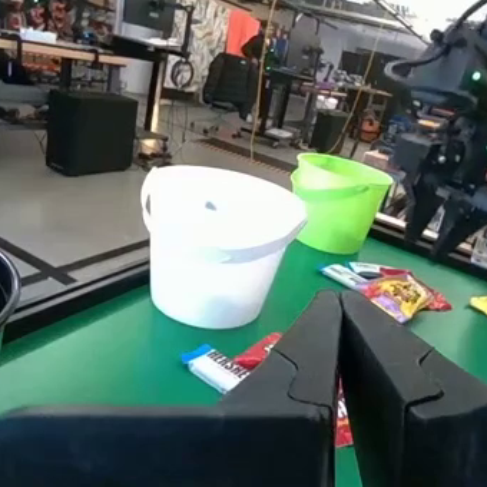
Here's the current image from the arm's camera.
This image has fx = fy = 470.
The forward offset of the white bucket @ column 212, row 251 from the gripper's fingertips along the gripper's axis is 253 mm.
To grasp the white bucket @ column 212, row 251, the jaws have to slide left.
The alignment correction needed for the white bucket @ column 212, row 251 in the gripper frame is 82 mm to the left and 87 mm down.
